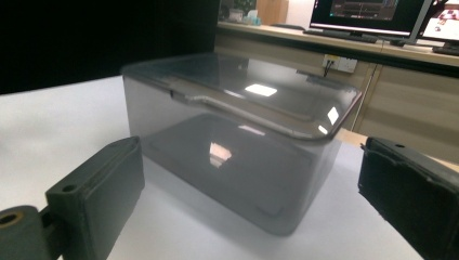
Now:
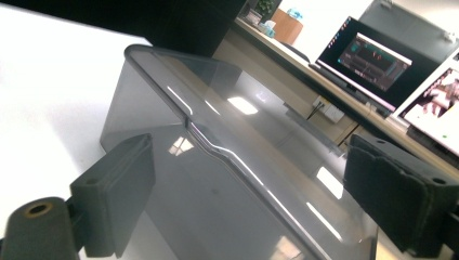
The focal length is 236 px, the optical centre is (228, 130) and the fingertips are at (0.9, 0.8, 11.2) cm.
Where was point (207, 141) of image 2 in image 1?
[186, 98]
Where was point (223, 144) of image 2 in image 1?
[199, 94]
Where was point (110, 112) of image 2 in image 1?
[130, 122]
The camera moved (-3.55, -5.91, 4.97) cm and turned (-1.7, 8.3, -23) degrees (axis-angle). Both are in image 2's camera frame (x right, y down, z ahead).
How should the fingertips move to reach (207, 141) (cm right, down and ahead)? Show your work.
Same point in image 1: (186, 98)
Lens distortion: small
Corrected for the turn = (186, 98) rotated by (1.7, -8.3, 23) degrees = (168, 68)
Parallax in y = 68 - 141 = -73 px
Pixels from centre = 68 - 130 = -62 px
Depth = (focal length · move down - pixels from centre · move ahead) / parallax = (236 · (-5.91) - (-62) · 4.97) / (-73) = (-1394.76 - (-308.14)) / (-73) = -1086.62 / (-73) = 14.9 cm
Right of the camera = (x - centre x) · depth / focal length = (207 - 228) · 14.9 / 236 = -1.3 cm
Down from the camera = (y - centre y) · depth / focal length = (141 - 130) · 14.9 / 236 = 0.7 cm
From the fingertips = (right, down, depth) - fingertips = (-1.3, 0.7, 14.9) - (0.9, 0.8, 11.2) = (-2.2, -0.1, 3.7) cm
Between the fingers? no
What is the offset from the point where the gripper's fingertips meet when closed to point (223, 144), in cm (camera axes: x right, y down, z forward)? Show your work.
Same point in image 1: (199, 94)
Lens distortion: small
Corrected for the turn = (199, 94) rotated by (1.7, -8.3, 23) degrees = (183, 70)
Parallax in y = 70 - 144 = -74 px
Pixels from centre = 70 - 130 = -60 px
Depth = (focal length · move down - pixels from centre · move ahead) / parallax = (236 · (-5.91) - (-60) · 4.97) / (-74) = (-1394.76 - (-298.2)) / (-74) = -1096.56 / (-74) = 14.8 cm
Right of the camera = (x - centre x) · depth / focal length = (223 - 228) · 14.8 / 236 = -0.3 cm
Down from the camera = (y - centre y) · depth / focal length = (144 - 130) · 14.8 / 236 = 0.9 cm
From the fingertips = (right, down, depth) - fingertips = (-0.3, 0.9, 14.8) - (0.9, 0.8, 11.2) = (-1.2, 0.1, 3.6) cm
Between the fingers? no
